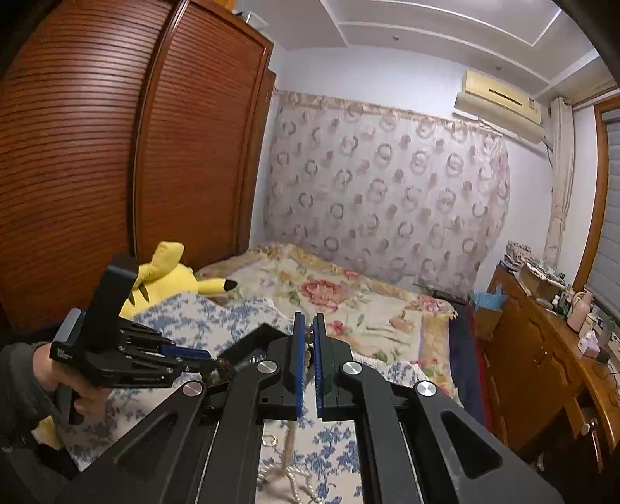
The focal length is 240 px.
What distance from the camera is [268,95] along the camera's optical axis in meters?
1.723

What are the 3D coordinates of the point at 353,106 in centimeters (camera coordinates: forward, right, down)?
(181.1, 40.9, -141.4)

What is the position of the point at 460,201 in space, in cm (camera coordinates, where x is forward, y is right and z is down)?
(169.6, 129.8, -51.5)

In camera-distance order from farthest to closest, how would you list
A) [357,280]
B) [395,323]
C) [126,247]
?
1. [357,280]
2. [395,323]
3. [126,247]

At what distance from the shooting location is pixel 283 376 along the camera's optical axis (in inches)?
3.07

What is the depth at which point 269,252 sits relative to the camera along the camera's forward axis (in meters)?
1.499

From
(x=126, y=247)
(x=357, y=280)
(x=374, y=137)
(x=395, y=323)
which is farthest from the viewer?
(x=374, y=137)

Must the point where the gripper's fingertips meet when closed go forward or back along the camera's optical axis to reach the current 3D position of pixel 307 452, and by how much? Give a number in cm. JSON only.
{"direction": "forward", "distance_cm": 12.7}

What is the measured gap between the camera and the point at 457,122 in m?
1.503

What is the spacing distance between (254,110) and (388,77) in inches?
54.62

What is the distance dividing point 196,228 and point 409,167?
171.9 cm

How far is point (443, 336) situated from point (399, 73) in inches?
85.34

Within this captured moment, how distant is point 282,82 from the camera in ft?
6.480

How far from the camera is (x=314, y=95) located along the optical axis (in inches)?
74.77

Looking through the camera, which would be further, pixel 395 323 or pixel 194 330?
pixel 395 323

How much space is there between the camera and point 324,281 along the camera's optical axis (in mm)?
1391

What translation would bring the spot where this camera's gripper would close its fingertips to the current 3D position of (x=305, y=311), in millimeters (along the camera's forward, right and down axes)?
(938, -17, 187)

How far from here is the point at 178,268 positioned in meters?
0.775

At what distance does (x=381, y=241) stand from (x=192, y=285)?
1.713 metres

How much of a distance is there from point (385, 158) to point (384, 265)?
3.176 feet

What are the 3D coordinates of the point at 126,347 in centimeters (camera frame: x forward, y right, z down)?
(16.6, -17.3, 8.1)

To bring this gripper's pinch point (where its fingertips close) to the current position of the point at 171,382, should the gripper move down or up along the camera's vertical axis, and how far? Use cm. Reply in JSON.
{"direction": "down", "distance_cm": 6.9}

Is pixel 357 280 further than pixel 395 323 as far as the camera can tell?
Yes

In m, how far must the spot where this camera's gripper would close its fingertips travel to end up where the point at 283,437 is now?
0.264

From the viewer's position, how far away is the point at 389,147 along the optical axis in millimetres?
1824

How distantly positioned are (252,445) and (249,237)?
2541 millimetres

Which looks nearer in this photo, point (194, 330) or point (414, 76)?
point (194, 330)
